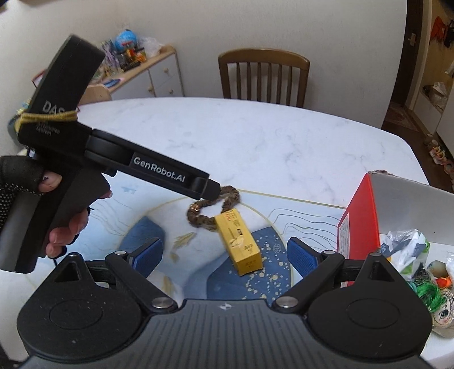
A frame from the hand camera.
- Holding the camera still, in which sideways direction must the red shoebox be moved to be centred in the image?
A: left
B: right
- A
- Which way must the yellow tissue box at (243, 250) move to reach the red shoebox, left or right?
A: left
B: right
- B
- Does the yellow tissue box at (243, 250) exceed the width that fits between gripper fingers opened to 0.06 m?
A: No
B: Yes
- A
